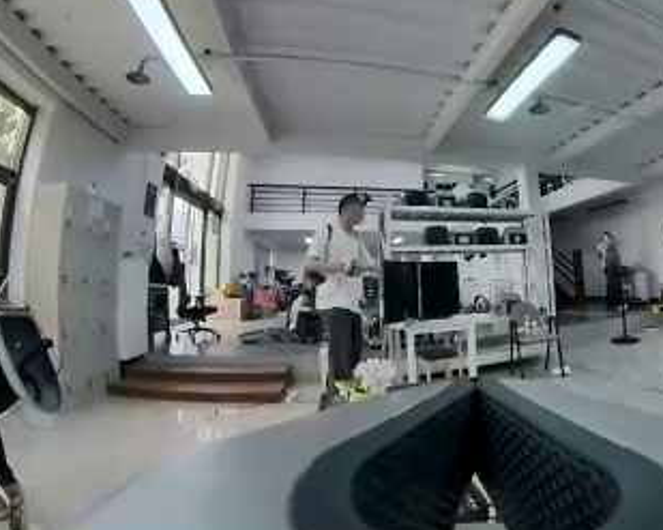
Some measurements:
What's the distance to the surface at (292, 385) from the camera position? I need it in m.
Roughly 3.74 metres.
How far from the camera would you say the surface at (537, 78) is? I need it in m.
Roughly 1.79 metres.
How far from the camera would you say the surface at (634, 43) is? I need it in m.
Roughly 1.44 metres.
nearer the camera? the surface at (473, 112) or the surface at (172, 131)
The surface at (473, 112).
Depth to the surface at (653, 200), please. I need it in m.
Roughly 3.69 metres.
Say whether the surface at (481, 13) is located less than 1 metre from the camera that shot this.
Nope.
